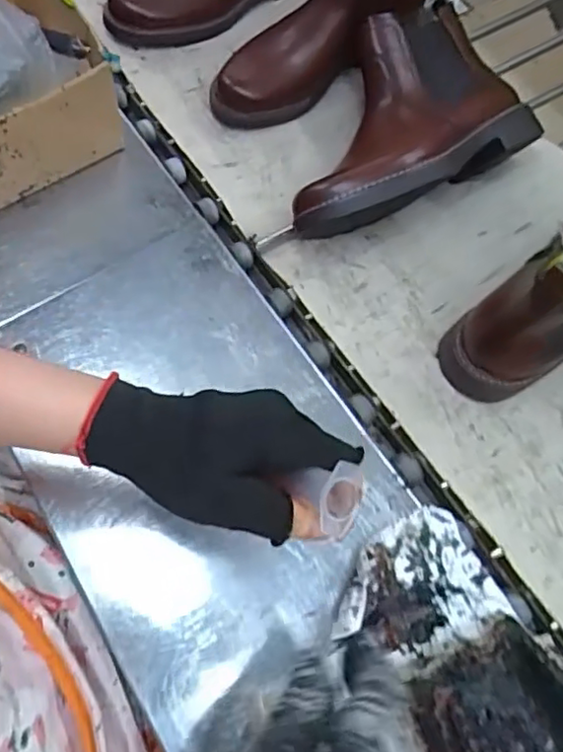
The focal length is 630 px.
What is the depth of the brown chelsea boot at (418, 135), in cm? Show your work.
Edges: (292, 222), (534, 113)
True span ≈ 24.8 cm
Span in the image = √((534 − 292)² + (222 − 113)²) = 265 px
Distance = focal length × true span / span in the image = 630 × 24.8 / 265 = 59.0 cm
